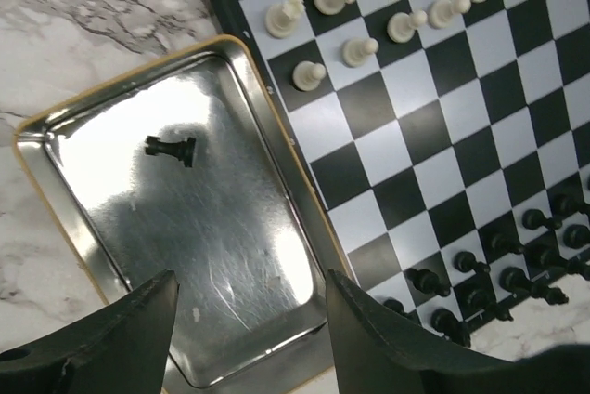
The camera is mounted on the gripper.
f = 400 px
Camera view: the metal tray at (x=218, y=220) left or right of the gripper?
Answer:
Left
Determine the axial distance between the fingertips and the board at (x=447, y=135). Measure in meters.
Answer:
0.132 meters
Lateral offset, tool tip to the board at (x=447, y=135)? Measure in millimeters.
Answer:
124 millimeters right
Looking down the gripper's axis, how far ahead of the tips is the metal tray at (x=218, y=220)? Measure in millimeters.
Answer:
83 millimeters
